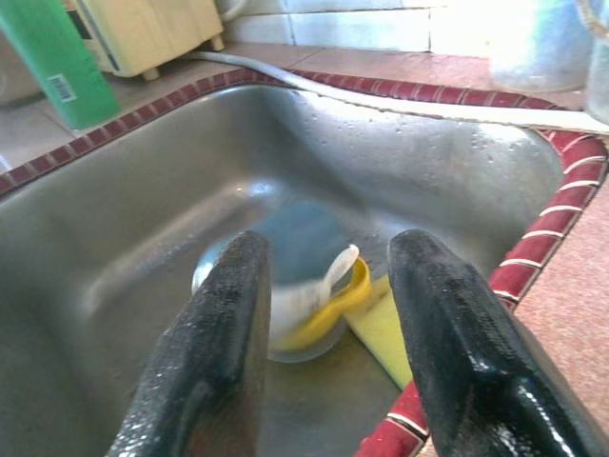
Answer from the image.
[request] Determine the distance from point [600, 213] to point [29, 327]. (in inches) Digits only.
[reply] 16.7
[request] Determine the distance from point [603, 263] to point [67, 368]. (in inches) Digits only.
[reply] 15.7
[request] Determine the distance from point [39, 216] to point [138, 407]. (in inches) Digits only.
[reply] 15.8
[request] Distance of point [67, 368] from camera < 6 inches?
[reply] No
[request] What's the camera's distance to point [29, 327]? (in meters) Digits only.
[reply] 0.342
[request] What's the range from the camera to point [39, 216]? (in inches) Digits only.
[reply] 14.8
